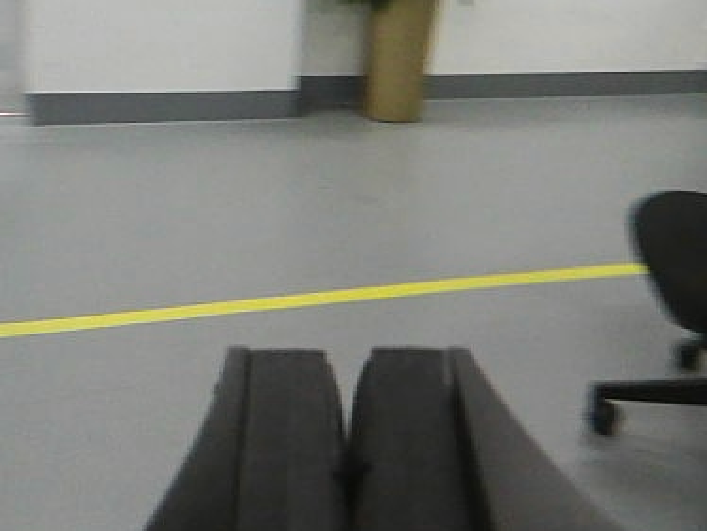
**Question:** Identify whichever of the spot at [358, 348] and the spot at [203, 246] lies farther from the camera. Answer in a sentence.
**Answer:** The spot at [203, 246] is farther.

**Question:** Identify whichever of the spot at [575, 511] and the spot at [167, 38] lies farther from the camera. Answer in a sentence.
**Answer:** The spot at [167, 38] is farther.

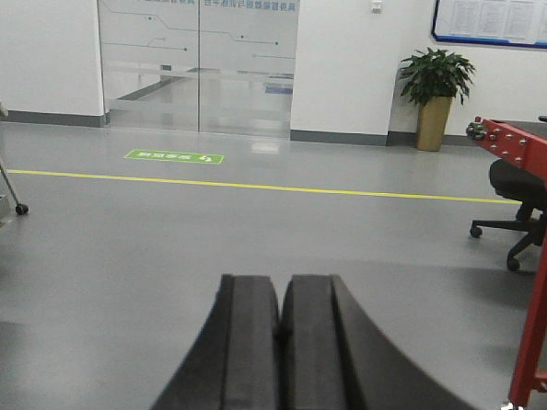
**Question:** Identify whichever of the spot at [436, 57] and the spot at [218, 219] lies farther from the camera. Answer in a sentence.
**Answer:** The spot at [436, 57] is farther.

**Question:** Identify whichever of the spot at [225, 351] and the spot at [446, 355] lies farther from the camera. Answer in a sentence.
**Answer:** The spot at [446, 355] is farther.

